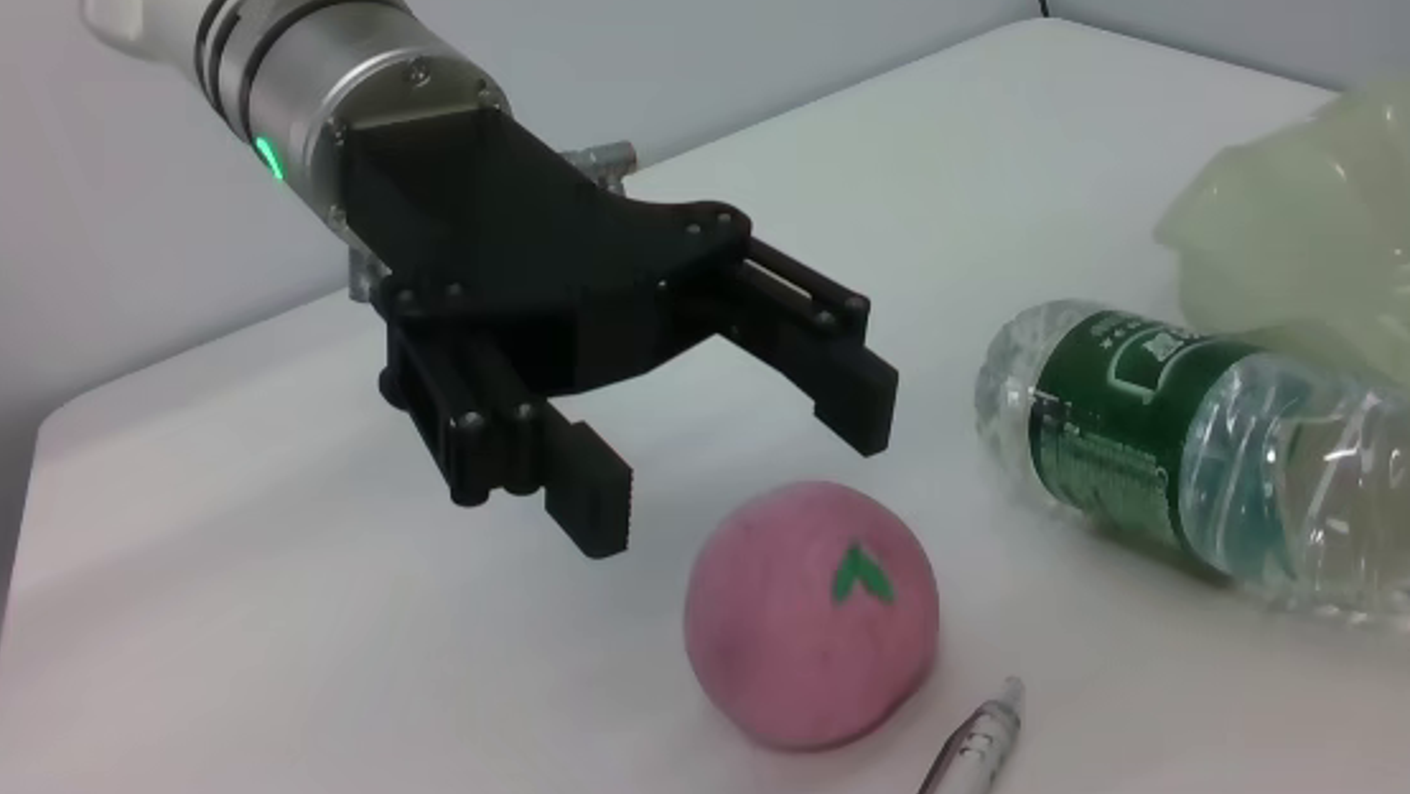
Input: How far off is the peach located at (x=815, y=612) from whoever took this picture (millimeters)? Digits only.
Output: 391
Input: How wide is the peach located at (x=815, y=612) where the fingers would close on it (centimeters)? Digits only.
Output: 6.7
